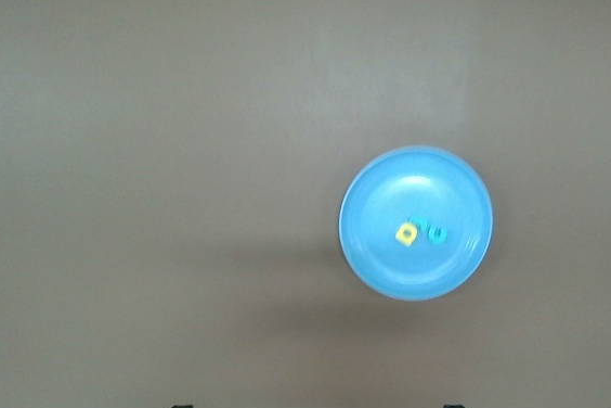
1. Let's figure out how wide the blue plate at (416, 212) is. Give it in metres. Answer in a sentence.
The real width of the blue plate at (416, 212) is roughly 0.197 m.
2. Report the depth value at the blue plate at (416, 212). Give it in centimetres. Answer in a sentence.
In this image, the depth of the blue plate at (416, 212) is roughly 55.8 cm.
